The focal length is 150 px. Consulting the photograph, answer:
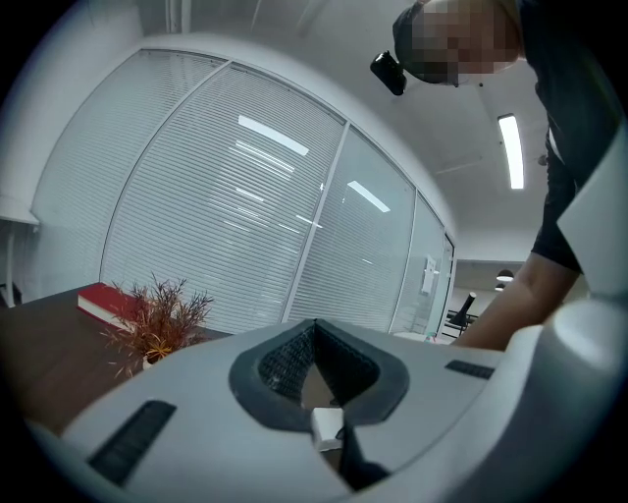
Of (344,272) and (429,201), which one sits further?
(429,201)

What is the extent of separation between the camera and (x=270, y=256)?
0.745 m

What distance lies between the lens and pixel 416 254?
140.3 cm

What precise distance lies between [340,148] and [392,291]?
1228 millimetres

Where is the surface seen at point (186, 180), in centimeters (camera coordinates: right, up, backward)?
(-61.2, 33.6, -53.7)

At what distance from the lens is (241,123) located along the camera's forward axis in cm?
63.0

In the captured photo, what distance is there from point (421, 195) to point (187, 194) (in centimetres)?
208.3

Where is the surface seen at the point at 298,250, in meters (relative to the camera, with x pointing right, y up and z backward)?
(-0.090, 0.003, -0.813)

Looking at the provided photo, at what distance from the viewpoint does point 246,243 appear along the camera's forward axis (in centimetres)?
68.9

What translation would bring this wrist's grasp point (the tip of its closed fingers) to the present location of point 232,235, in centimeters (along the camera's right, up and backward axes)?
(-40.7, 12.7, -54.6)

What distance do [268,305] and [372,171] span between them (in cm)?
121.6

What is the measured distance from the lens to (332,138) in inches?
35.51

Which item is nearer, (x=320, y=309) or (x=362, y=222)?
(x=320, y=309)

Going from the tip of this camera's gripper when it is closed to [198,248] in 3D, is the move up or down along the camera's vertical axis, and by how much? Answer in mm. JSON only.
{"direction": "up", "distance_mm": 65}

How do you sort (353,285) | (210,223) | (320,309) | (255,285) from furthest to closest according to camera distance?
(353,285), (320,309), (255,285), (210,223)

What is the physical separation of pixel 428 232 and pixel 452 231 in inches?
53.12

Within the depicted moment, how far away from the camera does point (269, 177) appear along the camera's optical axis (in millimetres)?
725

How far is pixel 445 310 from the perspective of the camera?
218.5 cm

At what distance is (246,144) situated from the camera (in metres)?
0.657

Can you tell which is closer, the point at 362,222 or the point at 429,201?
the point at 362,222

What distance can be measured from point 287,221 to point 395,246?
0.975 m

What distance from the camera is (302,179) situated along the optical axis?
0.814 meters

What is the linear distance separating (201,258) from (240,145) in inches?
24.16

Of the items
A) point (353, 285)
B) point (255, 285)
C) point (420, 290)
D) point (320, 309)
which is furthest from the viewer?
point (420, 290)

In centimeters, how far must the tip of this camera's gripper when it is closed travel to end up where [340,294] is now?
87.5

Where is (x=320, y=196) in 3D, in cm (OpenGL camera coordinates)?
(3.2, 32.5, -86.4)

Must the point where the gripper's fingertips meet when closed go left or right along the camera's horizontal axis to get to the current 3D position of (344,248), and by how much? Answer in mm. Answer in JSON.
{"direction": "right", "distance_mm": 185}
